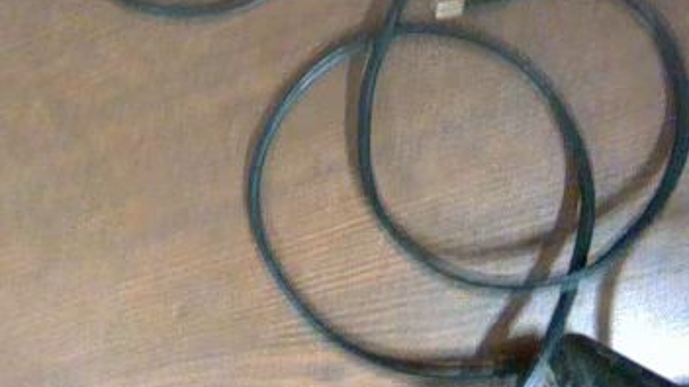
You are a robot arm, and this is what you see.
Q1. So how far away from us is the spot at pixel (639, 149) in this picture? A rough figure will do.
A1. about 28 cm

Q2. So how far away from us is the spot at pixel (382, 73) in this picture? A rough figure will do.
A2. about 28 cm

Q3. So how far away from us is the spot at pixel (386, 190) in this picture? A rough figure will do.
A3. about 29 cm

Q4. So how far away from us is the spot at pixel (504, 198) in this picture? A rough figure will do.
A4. about 29 cm

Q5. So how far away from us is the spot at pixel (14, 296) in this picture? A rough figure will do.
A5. about 31 cm

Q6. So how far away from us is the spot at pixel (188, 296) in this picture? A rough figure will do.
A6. about 30 cm

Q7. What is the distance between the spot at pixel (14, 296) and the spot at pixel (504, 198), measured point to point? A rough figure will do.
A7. about 24 cm

